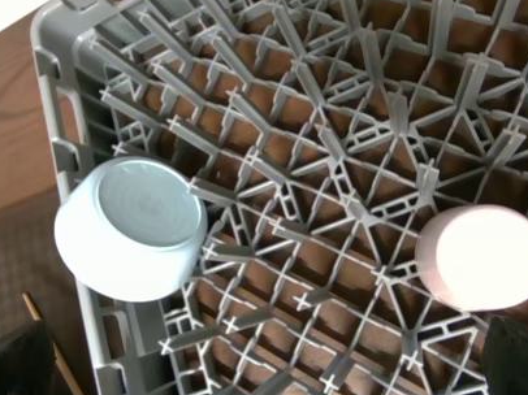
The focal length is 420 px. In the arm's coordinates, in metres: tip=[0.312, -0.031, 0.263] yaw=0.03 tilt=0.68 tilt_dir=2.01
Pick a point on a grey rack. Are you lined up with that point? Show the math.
Grey rack: pixel (360, 99)
Where the gripper would land, going straight down: (373, 303)
Offset right in the image: about -0.004 m
Offset up in the image: about 0.174 m
Image right, in the arm's axes = (cos(yaw), sin(yaw)) = (cos(0.03), sin(0.03)) = (1.000, 0.030)
Image up, in the arm's axes = (-sin(yaw), cos(yaw)) = (-0.030, 1.000)
Move = offset right * image right + offset up * image up = -0.004 * (1.000, 0.030) + 0.174 * (-0.030, 1.000) = (-0.009, 0.174) m
New position = tip + move = (0.312, -0.031) + (-0.009, 0.174) = (0.303, 0.143) m
Distance to move = sqrt((-0.009)^2 + 0.174^2) = 0.174 m
Lined up (within 0.02 m)? 0.174 >= 0.02, so no
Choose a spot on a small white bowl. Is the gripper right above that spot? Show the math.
Small white bowl: pixel (129, 228)
Where the gripper would land, going straight down: (373, 303)
Offset right in the image: about -0.154 m
Offset up in the image: about 0.053 m
Image right, in the arm's axes = (cos(yaw), sin(yaw)) = (cos(0.03), sin(0.03)) = (1.000, 0.030)
Image up, in the arm's axes = (-sin(yaw), cos(yaw)) = (-0.030, 1.000)
Move = offset right * image right + offset up * image up = -0.154 * (1.000, 0.030) + 0.053 * (-0.030, 1.000) = (-0.156, 0.048) m
New position = tip + move = (0.312, -0.031) + (-0.156, 0.048) = (0.156, 0.017) m
Distance to move = sqrt((-0.156)^2 + 0.048^2) = 0.163 m
Lined up (within 0.02 m)? 0.163 >= 0.02, so no
